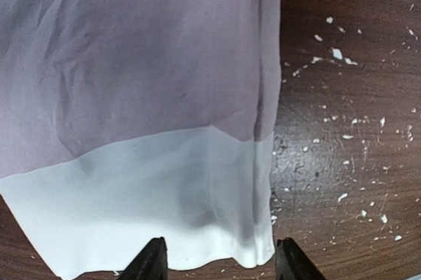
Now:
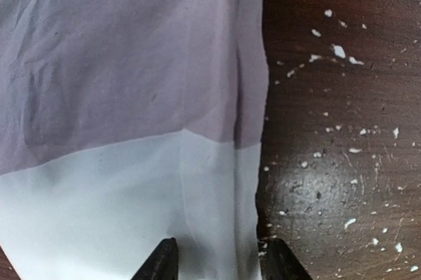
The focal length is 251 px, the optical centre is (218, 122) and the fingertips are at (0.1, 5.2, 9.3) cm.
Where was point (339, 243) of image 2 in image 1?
[333, 215]
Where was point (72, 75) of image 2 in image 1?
[104, 75]
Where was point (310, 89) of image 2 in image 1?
[312, 86]
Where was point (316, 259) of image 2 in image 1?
[314, 228]
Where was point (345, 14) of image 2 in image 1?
[344, 21]
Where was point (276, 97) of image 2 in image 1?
[283, 93]
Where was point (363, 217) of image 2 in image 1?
[353, 192]
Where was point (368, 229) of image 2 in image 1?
[357, 203]
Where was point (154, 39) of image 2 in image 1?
[182, 42]
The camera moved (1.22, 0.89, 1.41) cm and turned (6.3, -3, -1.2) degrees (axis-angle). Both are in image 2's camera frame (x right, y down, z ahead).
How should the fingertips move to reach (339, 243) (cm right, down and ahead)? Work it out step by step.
Same point in image 1: (333, 215)
Lens distortion: too large to triangulate
Depth ≈ 10.1 cm
Right of the camera ≈ 5.8 cm
Down from the camera ≈ 5.8 cm
From the fingertips = (right, down, depth) − fingertips = (5.8, 5.8, 10.1) − (0.1, 5.2, 9.3) = (5.7, 0.6, 0.8) cm
Is that point where the fingertips would close? no
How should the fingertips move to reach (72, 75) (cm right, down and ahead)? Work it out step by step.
Same point in image 1: (104, 75)
Lens distortion: too large to triangulate
Depth ≈ 8.6 cm
Right of the camera ≈ -5.7 cm
Down from the camera ≈ -1.8 cm
From the fingertips = (right, down, depth) − fingertips = (-5.7, -1.8, 8.6) − (0.1, 5.2, 9.3) = (-5.8, -7.0, -0.7) cm
Is that point where the fingertips would close? no
